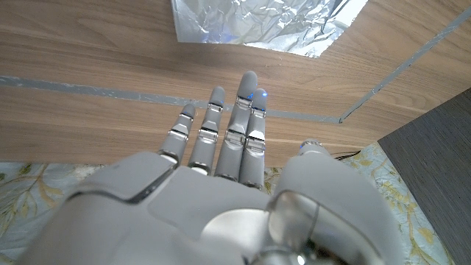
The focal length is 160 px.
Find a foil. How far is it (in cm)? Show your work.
Position in the image: (295, 26)
Opposite edges: (176, 28), (346, 28)
Size in pixels = 346 - 176 = 170 px
Physical size ≈ 21.7 cm
Depth = focal length × physical size / size in pixels = 160 × 21.7 / 170 = 20.4 cm
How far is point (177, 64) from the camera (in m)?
0.236
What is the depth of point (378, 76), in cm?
29.4
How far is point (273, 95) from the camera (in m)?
0.305
